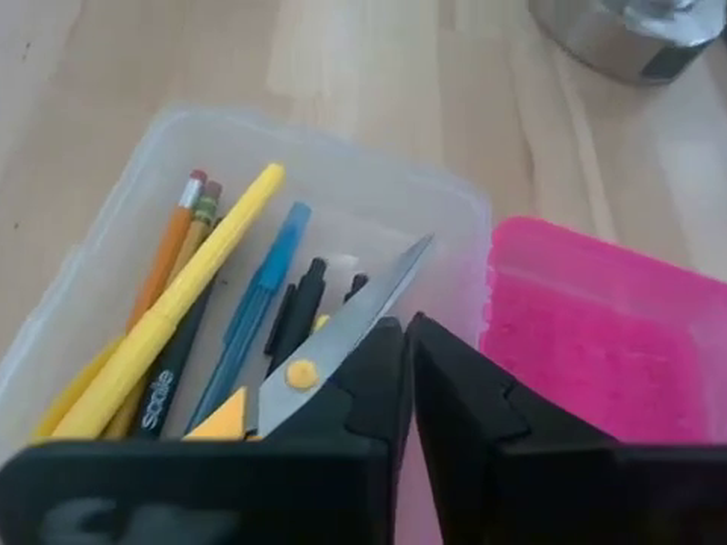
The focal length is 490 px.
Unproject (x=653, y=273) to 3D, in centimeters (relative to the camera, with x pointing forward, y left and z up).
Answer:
(22.0, -13.0, 0.0)

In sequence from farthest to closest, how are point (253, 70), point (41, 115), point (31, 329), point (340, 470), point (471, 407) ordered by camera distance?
point (253, 70), point (41, 115), point (31, 329), point (471, 407), point (340, 470)

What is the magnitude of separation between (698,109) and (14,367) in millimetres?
406

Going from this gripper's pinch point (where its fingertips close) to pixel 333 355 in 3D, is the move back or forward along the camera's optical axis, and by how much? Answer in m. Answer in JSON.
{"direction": "forward", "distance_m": 0.064}

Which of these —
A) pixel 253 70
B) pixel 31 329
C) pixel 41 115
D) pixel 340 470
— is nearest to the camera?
pixel 340 470

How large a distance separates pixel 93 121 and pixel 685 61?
351 mm

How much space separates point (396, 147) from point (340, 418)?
0.20 meters

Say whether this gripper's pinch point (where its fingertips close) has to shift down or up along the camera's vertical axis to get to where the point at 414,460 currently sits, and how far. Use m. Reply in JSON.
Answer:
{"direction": "down", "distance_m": 0.048}

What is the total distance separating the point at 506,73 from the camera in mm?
297

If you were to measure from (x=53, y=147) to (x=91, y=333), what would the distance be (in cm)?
8.5

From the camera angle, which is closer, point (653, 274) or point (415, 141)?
point (653, 274)

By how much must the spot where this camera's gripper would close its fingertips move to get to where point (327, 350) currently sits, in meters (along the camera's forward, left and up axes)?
(0.064, 0.022, -0.010)

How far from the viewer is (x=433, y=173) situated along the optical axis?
24.6 cm

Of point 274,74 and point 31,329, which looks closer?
point 31,329

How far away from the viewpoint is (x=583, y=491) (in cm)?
4.3

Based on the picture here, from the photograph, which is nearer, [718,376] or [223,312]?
[223,312]

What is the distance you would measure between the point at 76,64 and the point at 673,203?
1.050 feet

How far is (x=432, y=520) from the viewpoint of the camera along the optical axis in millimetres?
160

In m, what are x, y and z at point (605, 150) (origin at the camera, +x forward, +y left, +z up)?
(0.287, -0.141, 0.071)

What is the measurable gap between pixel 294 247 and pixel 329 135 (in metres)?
0.07

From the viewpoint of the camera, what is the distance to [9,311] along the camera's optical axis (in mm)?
171

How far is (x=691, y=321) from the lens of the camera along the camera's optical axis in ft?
0.76

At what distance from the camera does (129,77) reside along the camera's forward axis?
227 millimetres

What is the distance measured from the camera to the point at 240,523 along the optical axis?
0.04m

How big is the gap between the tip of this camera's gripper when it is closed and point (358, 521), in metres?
0.07

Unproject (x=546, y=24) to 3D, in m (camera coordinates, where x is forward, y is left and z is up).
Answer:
(0.324, -0.121, 0.164)

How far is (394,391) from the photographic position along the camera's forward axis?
0.246 ft
